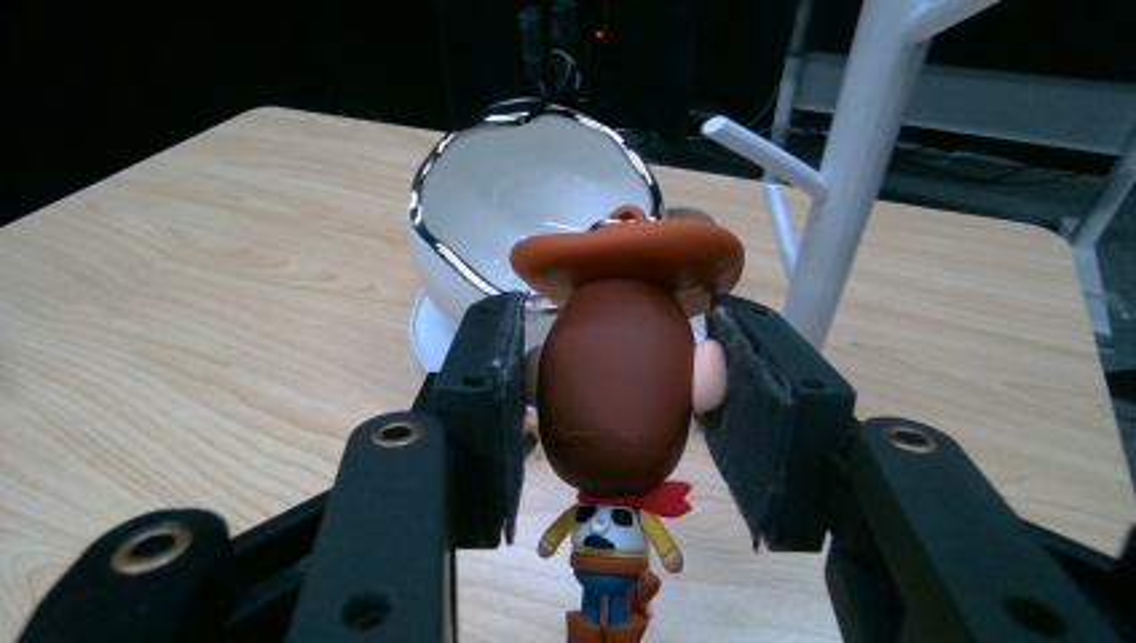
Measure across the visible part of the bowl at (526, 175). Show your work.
True span ≈ 15.9 cm
Edges: (412, 320), (601, 126)
Span in pixels = √((601 - 412)² + (320 - 126)²) = 271 px
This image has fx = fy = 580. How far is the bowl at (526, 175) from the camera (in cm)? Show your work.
Distance = focal length · true span / span in pixels = 580 · 15.9 / 271 = 34.0 cm
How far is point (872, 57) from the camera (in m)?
0.166
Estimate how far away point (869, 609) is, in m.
0.063
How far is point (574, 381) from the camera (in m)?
0.077
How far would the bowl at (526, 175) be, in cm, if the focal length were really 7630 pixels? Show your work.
Distance = focal length · true span / span in pixels = 7630 · 15.9 / 271 = 447.7 cm
